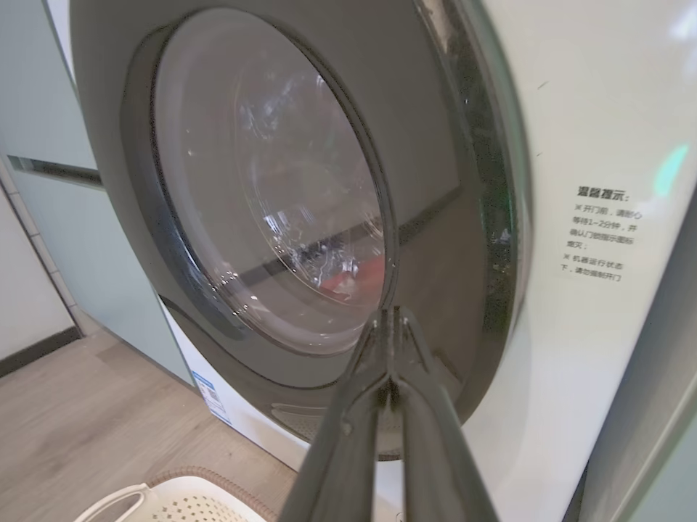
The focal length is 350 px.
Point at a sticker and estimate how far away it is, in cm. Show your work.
Location: (596, 249)
Edges: (593, 280), (608, 188)
Size in pixels = sqrt((608 - 593)^2 + (280 - 188)^2) = 93 px
Physical size ≈ 5.0 cm
Distance from the camera = focal length * physical size / size in pixels = 350 * 5.0 / 93 = 18.8 cm
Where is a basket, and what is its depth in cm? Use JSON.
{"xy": [189, 495], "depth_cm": 46.5}
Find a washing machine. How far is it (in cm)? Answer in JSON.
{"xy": [428, 154], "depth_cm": 15.9}
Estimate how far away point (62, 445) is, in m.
0.682
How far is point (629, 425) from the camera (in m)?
0.232
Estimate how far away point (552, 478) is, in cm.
27.1
